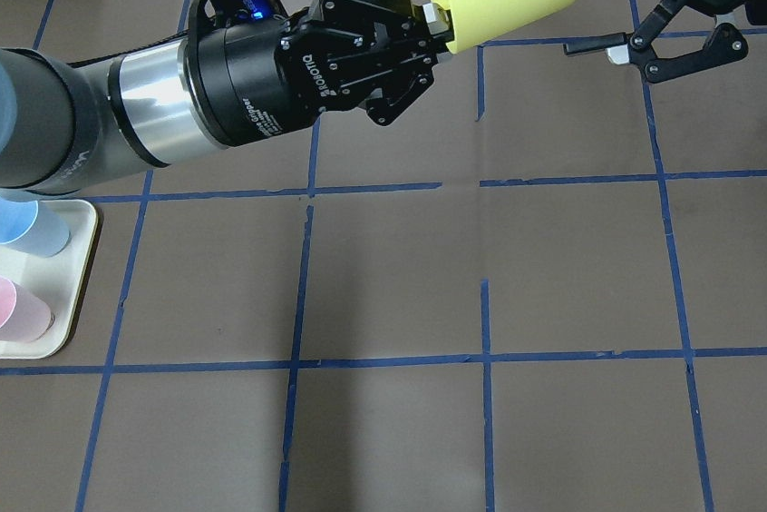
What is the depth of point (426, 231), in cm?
86.1
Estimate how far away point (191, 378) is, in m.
0.796
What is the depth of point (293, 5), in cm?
38.5
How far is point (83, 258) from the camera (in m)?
0.866
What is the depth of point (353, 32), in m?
0.391
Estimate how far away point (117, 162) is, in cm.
40.1
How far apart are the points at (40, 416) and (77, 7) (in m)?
0.661
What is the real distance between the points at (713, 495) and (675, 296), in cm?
22.8
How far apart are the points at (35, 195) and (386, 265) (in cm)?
47.1
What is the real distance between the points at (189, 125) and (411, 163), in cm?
52.2
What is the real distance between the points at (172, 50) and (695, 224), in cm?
67.4
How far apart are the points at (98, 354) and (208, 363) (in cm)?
14.7
